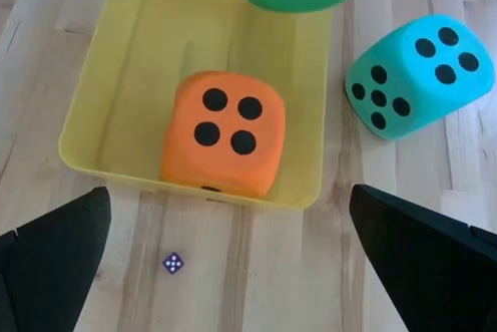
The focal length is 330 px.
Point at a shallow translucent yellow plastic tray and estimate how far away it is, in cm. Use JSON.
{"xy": [182, 27], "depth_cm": 33.7}
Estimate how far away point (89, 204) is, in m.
0.09
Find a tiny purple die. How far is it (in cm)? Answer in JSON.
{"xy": [173, 262], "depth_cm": 26.8}
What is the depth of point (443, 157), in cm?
32.0
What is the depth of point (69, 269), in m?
0.08
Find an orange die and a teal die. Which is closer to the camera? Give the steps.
Orange die: pixel (224, 134), depth ≈ 22.0 cm
Teal die: pixel (423, 72), depth ≈ 25.1 cm
Depths: 22.0 < 25.1
Closer to the camera: orange die
